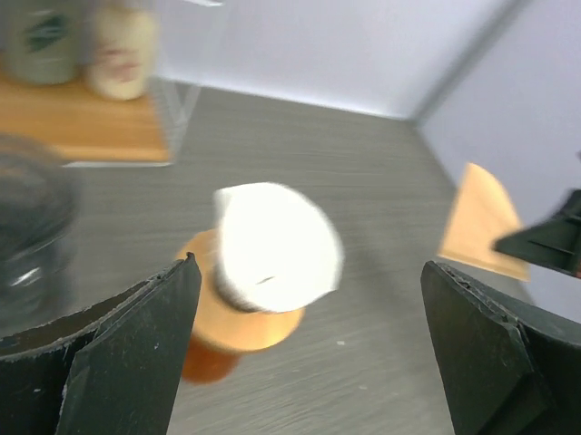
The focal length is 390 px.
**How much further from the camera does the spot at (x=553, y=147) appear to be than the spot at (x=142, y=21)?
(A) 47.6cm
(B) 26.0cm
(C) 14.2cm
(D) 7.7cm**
B

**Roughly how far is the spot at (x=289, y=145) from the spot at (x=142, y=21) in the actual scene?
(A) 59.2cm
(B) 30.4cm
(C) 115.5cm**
B

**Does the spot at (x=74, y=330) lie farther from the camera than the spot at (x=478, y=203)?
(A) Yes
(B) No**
B

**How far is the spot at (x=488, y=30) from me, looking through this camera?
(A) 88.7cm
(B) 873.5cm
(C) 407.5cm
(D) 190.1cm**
A

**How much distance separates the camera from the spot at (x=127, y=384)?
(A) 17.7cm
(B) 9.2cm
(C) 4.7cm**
B

